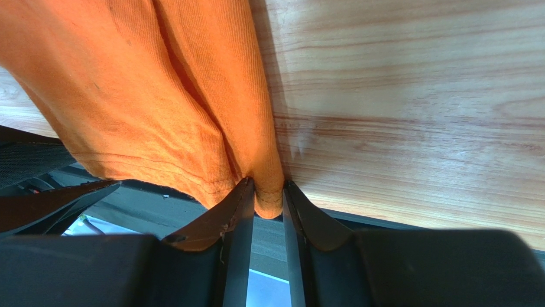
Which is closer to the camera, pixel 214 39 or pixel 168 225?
pixel 214 39

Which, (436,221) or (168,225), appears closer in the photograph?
(436,221)

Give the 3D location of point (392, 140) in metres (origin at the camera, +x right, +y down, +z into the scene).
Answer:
(0.043, -0.005, 0.101)

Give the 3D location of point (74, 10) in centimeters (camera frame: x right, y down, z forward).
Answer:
(-7.8, -5.6, 10.7)

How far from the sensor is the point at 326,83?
93 millimetres

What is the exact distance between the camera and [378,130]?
10.0 centimetres

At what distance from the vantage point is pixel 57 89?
0.491 ft

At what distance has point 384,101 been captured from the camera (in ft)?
0.297

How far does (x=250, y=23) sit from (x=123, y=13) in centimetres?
5.0

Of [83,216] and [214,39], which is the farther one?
[83,216]

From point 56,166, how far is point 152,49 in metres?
0.149

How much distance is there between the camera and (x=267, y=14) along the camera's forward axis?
3.25 inches

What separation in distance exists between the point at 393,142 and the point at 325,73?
0.036 m

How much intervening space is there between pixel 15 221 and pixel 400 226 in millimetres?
186

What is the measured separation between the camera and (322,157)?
0.123 meters

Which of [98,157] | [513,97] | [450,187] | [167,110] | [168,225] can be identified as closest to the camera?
[513,97]

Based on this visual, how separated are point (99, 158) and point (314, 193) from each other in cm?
14.2

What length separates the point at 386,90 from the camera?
3.42 inches

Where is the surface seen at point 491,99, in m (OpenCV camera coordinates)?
(0.061, -0.015, 0.078)

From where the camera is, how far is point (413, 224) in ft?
0.447

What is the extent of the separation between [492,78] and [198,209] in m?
0.208

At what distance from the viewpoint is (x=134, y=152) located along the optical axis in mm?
164

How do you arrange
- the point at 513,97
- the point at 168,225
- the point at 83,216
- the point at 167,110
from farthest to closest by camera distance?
the point at 83,216 > the point at 168,225 > the point at 167,110 > the point at 513,97
